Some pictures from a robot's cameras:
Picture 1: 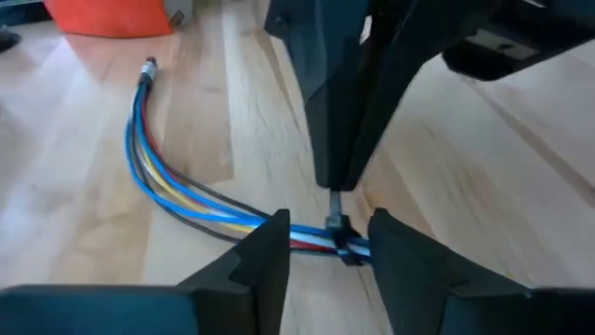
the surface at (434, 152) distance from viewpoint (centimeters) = 17.4
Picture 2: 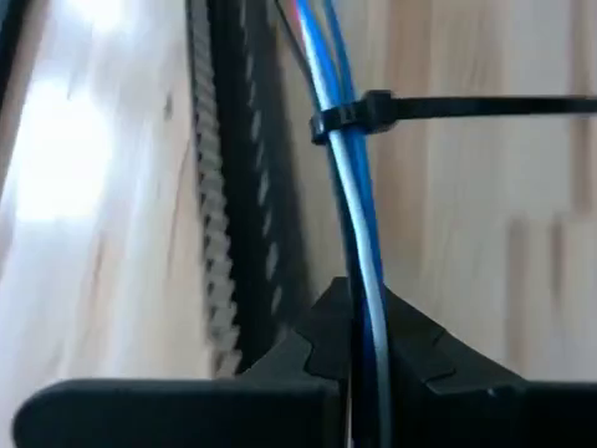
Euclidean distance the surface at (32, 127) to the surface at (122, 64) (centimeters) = 10.8
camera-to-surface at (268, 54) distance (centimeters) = 30.6
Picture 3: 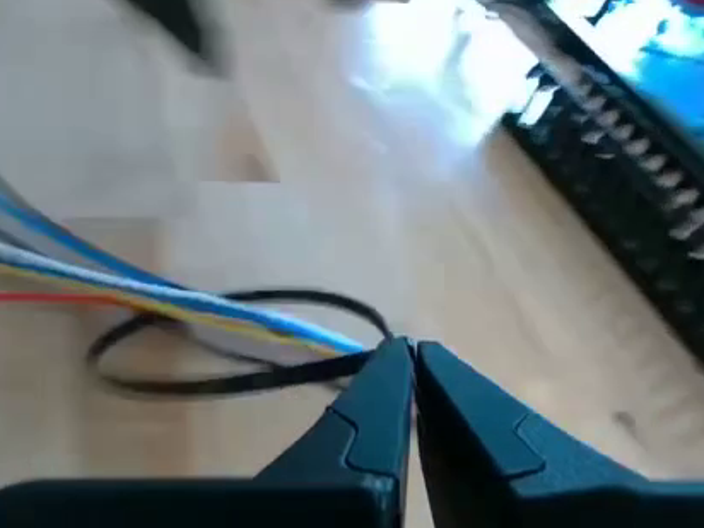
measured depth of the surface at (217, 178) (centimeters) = 23.6
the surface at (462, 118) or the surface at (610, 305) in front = surface at (610, 305)
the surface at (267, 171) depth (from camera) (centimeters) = 25.0
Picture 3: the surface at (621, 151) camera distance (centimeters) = 28.6
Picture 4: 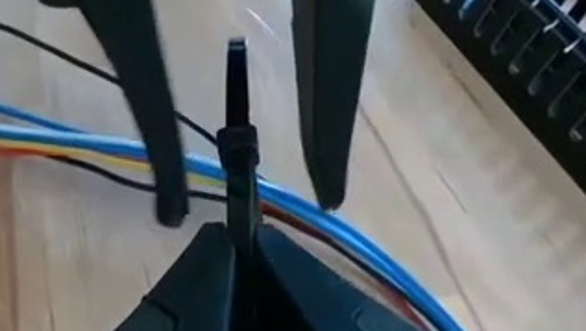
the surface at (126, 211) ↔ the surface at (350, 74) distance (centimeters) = 10.3
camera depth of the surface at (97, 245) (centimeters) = 18.0
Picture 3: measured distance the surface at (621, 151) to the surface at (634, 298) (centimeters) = 7.7
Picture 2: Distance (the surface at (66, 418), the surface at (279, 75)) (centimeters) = 29.1
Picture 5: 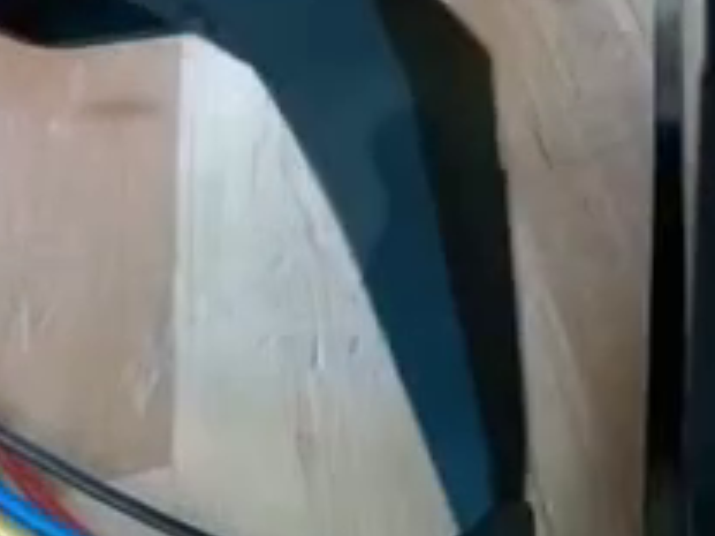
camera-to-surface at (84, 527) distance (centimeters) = 16.2
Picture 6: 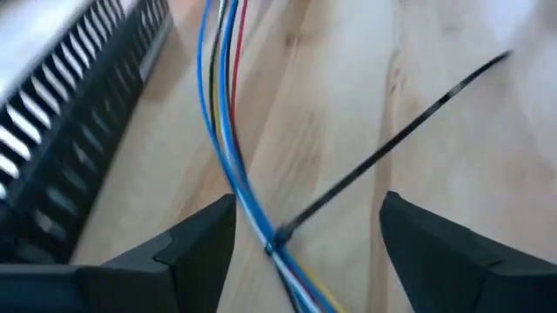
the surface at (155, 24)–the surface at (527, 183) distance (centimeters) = 32.4
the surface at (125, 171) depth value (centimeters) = 19.4
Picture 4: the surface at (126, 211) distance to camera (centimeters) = 19.2
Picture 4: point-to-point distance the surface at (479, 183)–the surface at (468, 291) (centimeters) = 5.7
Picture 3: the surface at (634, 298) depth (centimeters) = 28.1
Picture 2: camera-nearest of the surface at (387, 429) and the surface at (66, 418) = surface at (66, 418)
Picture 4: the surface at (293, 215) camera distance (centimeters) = 20.9
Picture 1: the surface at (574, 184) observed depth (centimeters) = 15.2
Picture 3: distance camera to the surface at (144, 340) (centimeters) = 17.7
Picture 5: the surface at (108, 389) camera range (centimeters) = 18.1
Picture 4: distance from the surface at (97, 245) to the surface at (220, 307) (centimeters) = 12.1
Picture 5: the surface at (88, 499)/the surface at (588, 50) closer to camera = surface at (88, 499)
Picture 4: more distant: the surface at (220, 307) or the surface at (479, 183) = surface at (479, 183)
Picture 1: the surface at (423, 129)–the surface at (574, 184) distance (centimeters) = 7.9
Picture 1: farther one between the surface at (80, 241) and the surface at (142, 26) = surface at (142, 26)
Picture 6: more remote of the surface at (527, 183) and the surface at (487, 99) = surface at (487, 99)
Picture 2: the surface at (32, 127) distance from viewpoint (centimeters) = 38.4
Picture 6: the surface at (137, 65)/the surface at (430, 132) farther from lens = surface at (137, 65)
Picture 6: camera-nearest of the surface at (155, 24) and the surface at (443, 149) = surface at (443, 149)
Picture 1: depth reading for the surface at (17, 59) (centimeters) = 30.3
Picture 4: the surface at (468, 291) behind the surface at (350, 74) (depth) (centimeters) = 10.2
